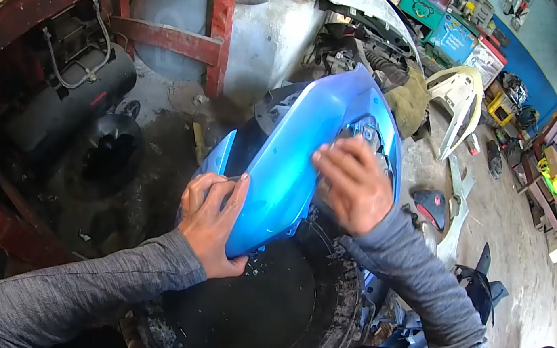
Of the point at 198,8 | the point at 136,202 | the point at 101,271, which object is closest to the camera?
the point at 101,271

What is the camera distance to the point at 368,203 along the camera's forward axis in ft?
0.891

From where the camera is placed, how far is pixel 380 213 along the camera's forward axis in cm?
27.8

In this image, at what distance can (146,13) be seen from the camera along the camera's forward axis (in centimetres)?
71.8

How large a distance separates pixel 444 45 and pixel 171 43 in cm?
224.0

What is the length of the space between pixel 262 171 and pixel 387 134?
0.815ft

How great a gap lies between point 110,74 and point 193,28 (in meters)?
0.330

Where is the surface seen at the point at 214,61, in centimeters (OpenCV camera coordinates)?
(-19.6, -36.6, 72.5)

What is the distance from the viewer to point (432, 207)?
94.3cm

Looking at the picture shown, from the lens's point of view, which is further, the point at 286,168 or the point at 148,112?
the point at 148,112

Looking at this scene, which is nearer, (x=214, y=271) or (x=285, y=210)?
(x=214, y=271)

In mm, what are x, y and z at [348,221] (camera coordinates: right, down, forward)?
(84, 55, 284)

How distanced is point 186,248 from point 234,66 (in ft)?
2.437

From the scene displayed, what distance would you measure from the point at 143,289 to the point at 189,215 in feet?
0.354

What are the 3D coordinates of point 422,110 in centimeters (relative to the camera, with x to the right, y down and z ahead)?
(37.6, -16.3, 55.3)

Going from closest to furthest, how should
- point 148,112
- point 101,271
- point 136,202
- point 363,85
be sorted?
point 101,271 → point 363,85 → point 136,202 → point 148,112

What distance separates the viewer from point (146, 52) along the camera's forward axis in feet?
2.804

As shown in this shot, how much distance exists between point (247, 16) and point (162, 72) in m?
0.492

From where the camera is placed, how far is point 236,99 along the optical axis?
89.1 centimetres

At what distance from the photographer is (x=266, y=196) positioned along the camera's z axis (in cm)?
31.8

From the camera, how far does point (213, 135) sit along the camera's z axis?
885 millimetres

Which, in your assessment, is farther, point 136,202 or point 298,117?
point 136,202

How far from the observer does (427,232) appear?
33.72 inches
